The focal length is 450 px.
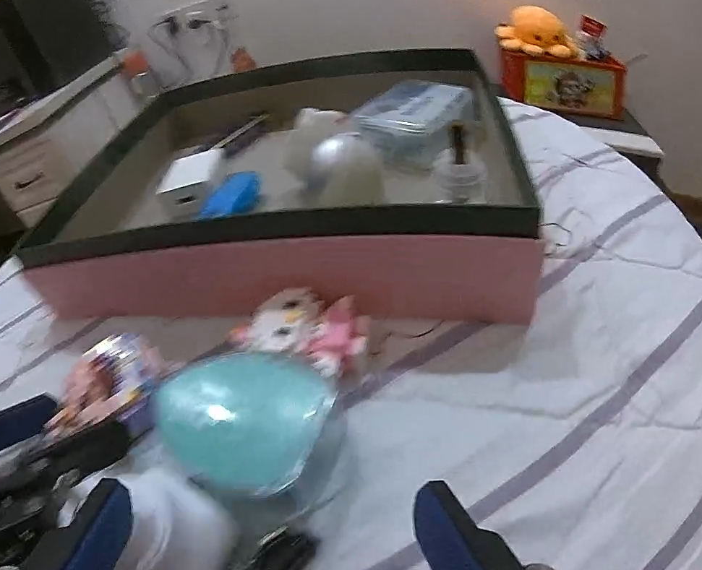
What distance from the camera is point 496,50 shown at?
1.15 meters

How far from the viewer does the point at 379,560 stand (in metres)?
0.13

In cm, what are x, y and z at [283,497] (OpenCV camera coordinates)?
(-2.3, 7.6, 14.7)

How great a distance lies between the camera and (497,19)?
108.4 cm

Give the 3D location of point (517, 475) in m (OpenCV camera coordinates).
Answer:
(0.061, 0.063, 0.140)

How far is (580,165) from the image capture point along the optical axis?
10.85 inches

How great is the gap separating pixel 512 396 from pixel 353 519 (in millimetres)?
77

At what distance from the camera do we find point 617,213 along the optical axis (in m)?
0.23

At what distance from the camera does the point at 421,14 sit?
3.646 feet

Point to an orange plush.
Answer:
(535, 29)

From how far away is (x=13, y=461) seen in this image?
0.17 meters

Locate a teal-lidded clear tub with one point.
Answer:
(243,426)

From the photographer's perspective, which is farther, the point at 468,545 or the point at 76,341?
the point at 76,341

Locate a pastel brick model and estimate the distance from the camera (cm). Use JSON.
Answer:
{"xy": [113, 383], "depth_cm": 17.3}

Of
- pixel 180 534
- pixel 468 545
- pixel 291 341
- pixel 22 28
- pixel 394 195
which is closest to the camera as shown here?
pixel 468 545

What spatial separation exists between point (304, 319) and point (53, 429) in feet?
0.43

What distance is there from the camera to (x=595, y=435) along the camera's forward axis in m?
0.14

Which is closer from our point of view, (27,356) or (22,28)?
(27,356)

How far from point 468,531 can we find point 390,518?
61mm

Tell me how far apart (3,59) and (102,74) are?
458 millimetres
